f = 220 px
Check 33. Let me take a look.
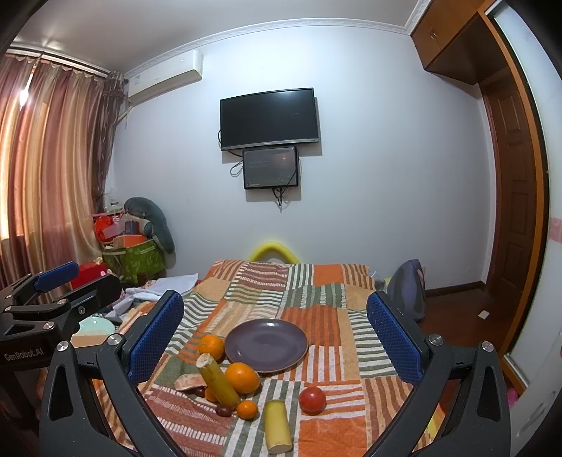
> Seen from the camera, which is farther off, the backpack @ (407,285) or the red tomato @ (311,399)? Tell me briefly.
The backpack is farther.
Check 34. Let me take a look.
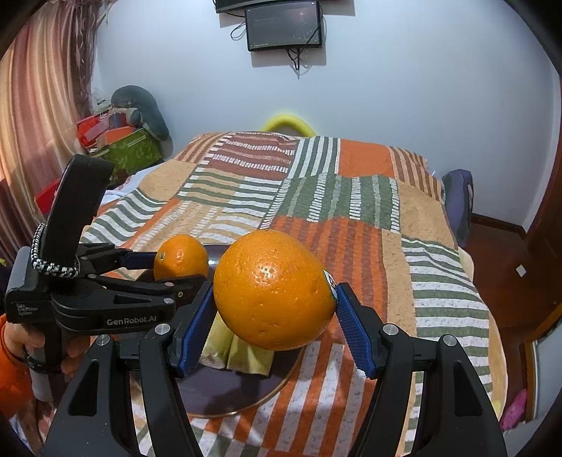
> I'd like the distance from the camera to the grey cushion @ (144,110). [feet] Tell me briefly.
Roughly 3.7 ft from the viewpoint.
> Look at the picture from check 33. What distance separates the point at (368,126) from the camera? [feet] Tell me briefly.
The camera is 4.5 ft from the point at (368,126).
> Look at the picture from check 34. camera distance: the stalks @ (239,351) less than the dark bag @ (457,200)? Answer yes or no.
yes
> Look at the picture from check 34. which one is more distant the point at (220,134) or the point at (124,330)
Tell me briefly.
The point at (220,134) sits farther back.
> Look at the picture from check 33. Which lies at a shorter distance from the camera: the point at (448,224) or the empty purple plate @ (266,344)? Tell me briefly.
The empty purple plate @ (266,344) is closest.
